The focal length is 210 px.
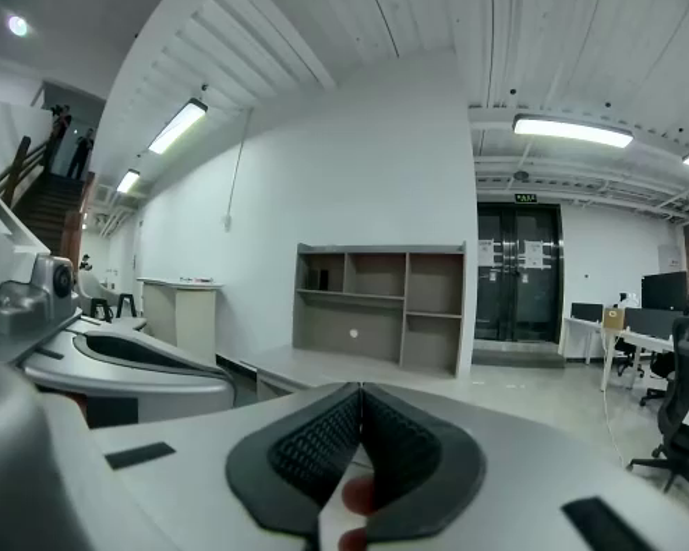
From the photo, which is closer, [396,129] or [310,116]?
[396,129]

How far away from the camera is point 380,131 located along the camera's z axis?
115.9cm

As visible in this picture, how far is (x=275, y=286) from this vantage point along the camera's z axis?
141.7cm

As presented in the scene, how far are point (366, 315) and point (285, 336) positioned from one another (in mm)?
601

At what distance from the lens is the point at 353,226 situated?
3.876ft

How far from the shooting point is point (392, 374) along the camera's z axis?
0.83 m

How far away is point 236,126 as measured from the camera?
1890 mm

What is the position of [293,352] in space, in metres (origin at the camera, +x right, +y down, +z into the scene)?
(-0.273, 0.404, 1.067)

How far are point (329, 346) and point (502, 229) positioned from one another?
3405 mm

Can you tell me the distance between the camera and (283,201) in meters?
1.44

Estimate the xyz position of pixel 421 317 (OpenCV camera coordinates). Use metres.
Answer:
(0.376, 0.205, 0.969)

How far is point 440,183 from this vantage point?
3.229 ft

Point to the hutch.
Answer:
(381, 302)

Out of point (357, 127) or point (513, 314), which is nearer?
point (357, 127)

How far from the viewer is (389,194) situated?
1.10 m

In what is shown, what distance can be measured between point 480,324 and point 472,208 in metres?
2.89

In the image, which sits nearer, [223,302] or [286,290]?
[286,290]

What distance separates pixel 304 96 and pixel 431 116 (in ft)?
3.72
